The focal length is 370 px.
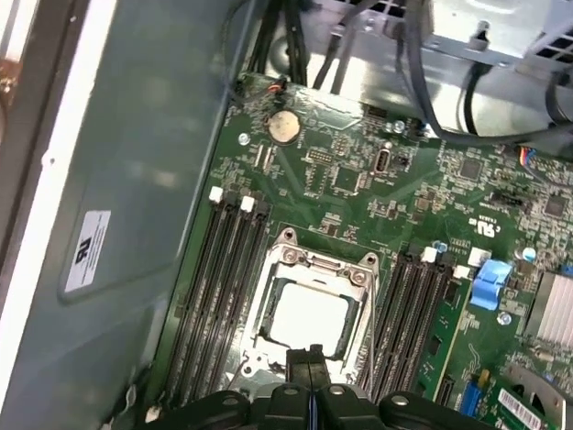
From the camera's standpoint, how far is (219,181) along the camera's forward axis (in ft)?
0.791

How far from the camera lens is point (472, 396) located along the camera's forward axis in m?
0.224

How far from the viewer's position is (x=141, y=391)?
0.779ft

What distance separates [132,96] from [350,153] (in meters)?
0.144

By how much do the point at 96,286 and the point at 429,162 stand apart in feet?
0.659

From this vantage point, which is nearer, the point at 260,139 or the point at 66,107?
the point at 66,107

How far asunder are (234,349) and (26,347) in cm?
14.4

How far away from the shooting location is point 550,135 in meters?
0.217

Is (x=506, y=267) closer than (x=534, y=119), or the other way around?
(x=506, y=267)

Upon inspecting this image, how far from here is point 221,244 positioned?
0.239 meters

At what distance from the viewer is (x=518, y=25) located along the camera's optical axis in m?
0.152

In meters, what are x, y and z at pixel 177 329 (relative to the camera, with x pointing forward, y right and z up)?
(0.241, -0.073, -0.076)

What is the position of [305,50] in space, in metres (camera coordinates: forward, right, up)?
(0.255, 0.013, 0.115)

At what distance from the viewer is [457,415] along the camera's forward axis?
9.7 centimetres

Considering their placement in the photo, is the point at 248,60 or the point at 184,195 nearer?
the point at 184,195

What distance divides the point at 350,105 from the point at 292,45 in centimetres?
5.9

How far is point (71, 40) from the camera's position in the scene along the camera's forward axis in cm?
9.1
